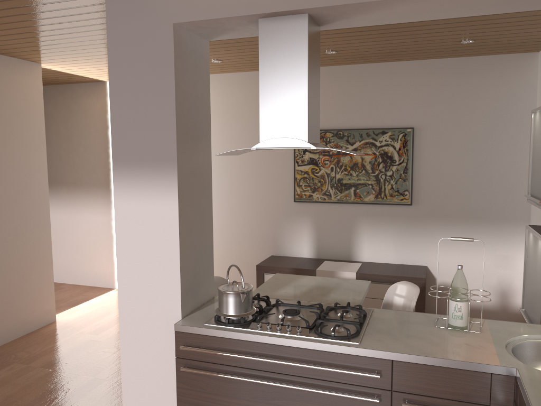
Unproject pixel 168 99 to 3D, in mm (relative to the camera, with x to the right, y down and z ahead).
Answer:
(-521, -527, 2390)

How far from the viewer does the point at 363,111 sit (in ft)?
16.2

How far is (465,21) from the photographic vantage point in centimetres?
334

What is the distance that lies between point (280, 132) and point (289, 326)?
0.94 meters

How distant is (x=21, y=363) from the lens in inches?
159

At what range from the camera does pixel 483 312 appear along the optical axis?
15.6 feet

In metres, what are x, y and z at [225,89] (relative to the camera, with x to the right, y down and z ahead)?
(-0.52, -1.32, 5.43)

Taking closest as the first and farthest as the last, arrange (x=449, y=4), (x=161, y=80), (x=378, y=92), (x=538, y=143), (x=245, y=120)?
(x=449, y=4) < (x=161, y=80) < (x=538, y=143) < (x=378, y=92) < (x=245, y=120)

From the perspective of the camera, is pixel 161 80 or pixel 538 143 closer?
pixel 161 80

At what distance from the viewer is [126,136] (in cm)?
250

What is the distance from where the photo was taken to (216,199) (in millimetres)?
5618

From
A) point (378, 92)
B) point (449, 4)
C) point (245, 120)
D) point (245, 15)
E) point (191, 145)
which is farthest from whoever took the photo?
point (245, 120)

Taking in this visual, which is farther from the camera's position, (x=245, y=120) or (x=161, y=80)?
(x=245, y=120)

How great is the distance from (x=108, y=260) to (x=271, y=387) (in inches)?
177

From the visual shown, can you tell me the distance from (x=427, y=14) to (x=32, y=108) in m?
3.97

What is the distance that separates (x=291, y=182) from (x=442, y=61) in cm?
199

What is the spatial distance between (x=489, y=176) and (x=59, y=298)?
5.13 meters

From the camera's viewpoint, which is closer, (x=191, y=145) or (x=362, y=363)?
(x=362, y=363)

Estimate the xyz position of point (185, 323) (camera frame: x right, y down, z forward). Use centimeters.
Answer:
(-44, 63, 243)

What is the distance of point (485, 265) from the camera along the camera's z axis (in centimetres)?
471

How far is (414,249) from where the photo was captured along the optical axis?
194 inches

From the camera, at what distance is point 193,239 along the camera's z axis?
2.60 meters

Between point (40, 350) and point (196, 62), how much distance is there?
3209 mm
